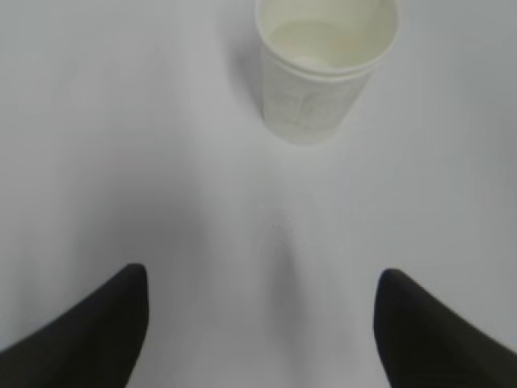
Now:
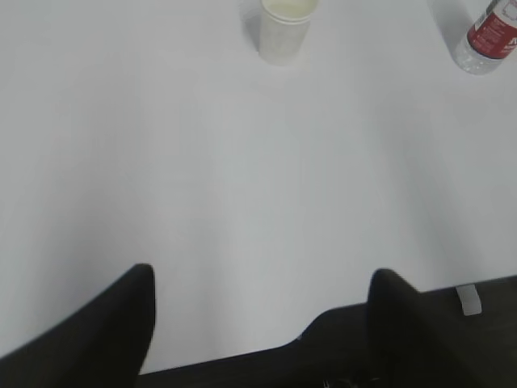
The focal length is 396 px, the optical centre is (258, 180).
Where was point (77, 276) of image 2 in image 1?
out of view
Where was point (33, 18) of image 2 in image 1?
out of view
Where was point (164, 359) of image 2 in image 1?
out of view
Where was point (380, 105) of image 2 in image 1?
out of view
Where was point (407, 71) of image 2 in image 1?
out of view
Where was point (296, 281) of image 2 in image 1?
out of view
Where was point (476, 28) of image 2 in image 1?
out of view
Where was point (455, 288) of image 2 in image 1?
out of view
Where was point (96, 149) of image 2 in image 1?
out of view
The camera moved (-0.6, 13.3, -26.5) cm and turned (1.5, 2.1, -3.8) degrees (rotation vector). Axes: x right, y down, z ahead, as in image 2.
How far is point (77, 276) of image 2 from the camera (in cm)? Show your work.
Match in image 1: out of view, so can't triangulate
Estimated depth ≈ 37.4 cm
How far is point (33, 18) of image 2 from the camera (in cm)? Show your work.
Match in image 1: out of view, so can't triangulate
Estimated depth ≈ 50.4 cm
